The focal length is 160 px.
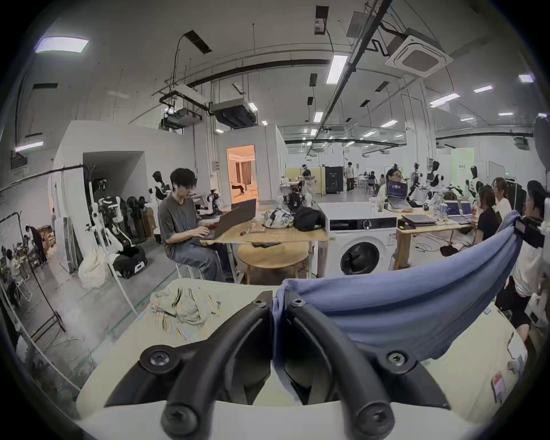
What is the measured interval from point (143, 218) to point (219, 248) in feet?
11.244

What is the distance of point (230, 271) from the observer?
161.0 cm

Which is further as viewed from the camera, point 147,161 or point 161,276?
point 147,161

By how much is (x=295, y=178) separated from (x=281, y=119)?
3034mm

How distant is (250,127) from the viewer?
536.7 centimetres

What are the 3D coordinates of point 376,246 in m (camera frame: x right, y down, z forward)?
(0.799, 0.205, 1.127)

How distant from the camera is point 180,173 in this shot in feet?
4.006

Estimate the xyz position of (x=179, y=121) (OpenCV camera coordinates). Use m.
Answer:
(-3.106, -3.212, 4.046)

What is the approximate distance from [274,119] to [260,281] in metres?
7.505

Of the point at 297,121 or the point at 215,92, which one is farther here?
the point at 297,121

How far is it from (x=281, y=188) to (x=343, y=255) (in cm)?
498.3

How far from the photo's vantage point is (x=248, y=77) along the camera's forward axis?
425.1 centimetres

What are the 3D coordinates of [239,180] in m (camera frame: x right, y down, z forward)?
(-1.425, -1.635, 6.343)

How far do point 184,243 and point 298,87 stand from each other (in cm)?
720.0

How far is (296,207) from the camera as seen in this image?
2401mm

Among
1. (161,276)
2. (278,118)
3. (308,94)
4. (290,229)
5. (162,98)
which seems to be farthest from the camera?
(278,118)

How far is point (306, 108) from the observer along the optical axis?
21.746 ft

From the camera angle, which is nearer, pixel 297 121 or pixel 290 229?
pixel 290 229

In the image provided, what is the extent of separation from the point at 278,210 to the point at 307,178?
4299 millimetres

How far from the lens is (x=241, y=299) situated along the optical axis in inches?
30.50

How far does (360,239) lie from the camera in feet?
3.667

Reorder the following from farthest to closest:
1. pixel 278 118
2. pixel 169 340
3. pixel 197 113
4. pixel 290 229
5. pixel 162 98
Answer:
pixel 278 118 > pixel 197 113 > pixel 162 98 > pixel 290 229 > pixel 169 340

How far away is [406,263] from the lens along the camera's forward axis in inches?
62.83
